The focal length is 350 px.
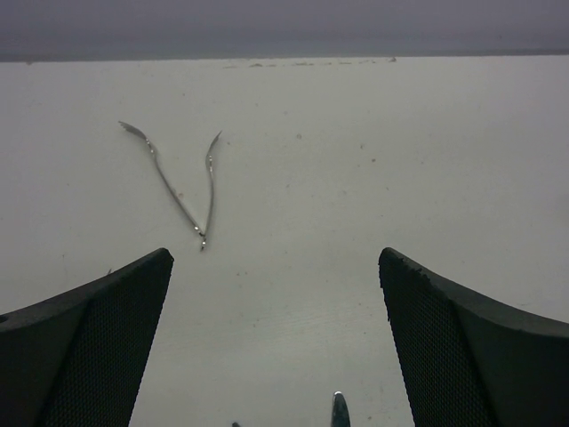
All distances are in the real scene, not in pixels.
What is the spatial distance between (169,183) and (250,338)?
21.2 cm

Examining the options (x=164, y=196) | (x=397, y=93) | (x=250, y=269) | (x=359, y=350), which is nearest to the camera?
(x=359, y=350)

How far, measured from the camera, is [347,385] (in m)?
0.348

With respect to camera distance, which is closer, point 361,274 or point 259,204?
point 361,274

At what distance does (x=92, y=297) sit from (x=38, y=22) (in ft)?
1.932

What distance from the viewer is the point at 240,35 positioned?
1.809 ft

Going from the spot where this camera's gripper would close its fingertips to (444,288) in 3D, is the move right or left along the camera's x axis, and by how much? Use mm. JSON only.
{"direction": "right", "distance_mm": 52}

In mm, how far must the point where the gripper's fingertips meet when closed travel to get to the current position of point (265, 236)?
266

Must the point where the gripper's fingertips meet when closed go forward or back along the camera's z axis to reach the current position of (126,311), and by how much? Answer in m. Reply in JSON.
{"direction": "back", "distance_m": 0.038}

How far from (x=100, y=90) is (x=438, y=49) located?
562 mm

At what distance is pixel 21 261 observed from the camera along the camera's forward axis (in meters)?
0.373

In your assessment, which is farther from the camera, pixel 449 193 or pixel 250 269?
pixel 449 193

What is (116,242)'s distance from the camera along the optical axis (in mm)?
392

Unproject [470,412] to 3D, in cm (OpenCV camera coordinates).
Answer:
(4.1, 4.5, 7.8)

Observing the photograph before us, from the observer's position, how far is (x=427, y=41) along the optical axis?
1.984 feet

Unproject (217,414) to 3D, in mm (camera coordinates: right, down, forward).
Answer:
(-69, 188, 326)

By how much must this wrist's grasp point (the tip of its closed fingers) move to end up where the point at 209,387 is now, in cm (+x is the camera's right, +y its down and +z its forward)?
(-7.1, 14.3, 18.8)

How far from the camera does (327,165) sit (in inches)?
18.41

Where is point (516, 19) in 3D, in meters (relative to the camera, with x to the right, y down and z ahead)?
(0.391, -0.341, 0.593)

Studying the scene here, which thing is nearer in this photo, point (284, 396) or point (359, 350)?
point (284, 396)

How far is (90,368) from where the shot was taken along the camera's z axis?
91 mm

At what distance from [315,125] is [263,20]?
19.5 centimetres

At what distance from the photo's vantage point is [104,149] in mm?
447

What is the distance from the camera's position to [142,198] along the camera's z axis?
42.0 centimetres

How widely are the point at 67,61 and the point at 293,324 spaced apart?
0.510 meters

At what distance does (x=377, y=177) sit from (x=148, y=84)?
355 millimetres

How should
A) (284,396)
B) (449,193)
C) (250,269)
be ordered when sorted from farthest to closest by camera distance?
(449,193), (250,269), (284,396)
